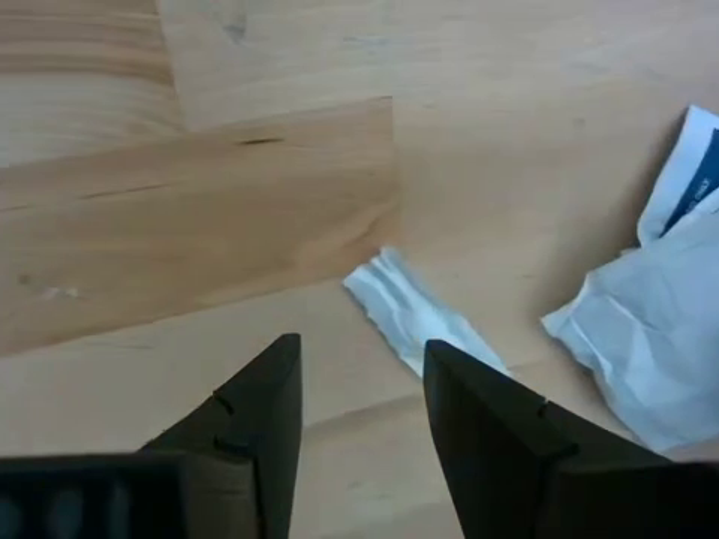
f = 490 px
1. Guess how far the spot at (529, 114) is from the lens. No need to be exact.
Maybe 0.13 m.
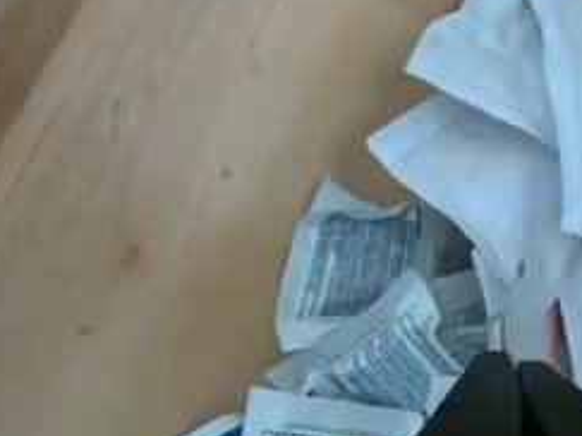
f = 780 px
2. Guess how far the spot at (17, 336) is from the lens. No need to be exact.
Maybe 0.19 m.
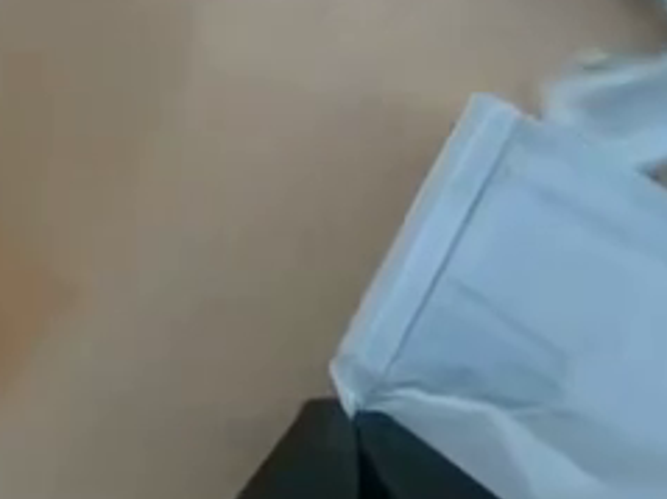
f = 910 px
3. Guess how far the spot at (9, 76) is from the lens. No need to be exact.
Maybe 0.09 m.
